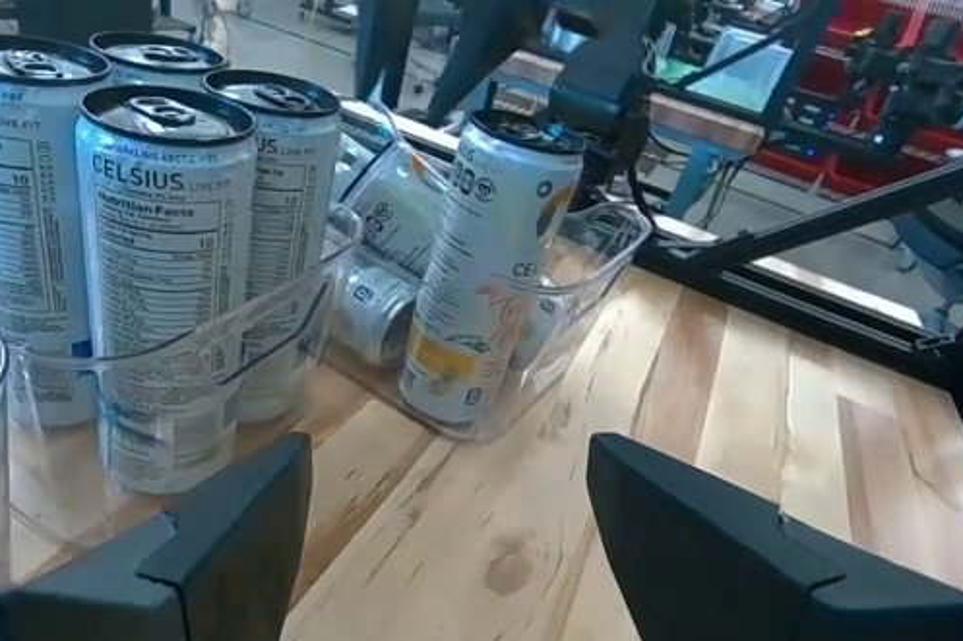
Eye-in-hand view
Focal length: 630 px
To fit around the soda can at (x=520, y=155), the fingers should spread 2.0 in.
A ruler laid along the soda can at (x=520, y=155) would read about 6.2 in.
